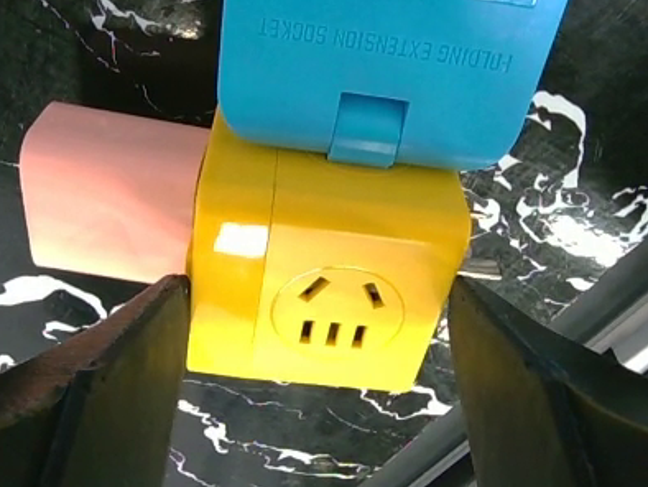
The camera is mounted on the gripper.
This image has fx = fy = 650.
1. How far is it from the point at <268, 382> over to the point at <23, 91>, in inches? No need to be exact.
6
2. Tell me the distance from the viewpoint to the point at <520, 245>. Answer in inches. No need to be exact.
9
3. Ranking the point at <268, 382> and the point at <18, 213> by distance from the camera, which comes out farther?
point at <268, 382>
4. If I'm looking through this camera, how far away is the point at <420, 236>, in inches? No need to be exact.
5
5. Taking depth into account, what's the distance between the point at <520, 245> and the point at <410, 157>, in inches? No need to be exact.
4
